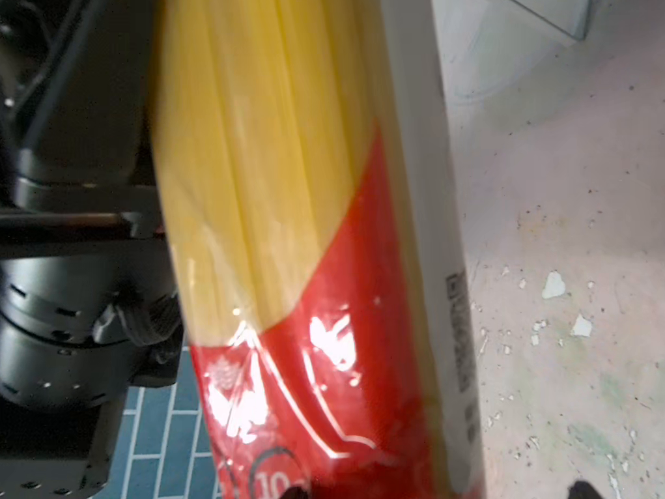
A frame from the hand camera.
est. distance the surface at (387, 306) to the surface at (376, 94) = 3.5 cm.
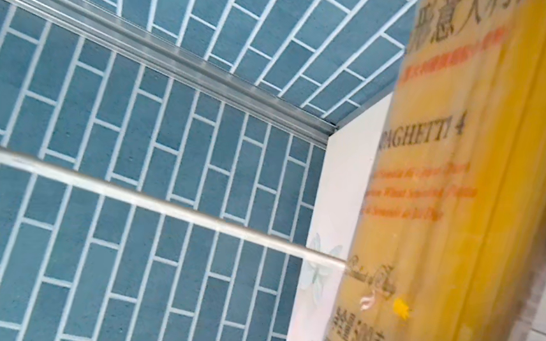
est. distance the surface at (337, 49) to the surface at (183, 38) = 22.8 cm.
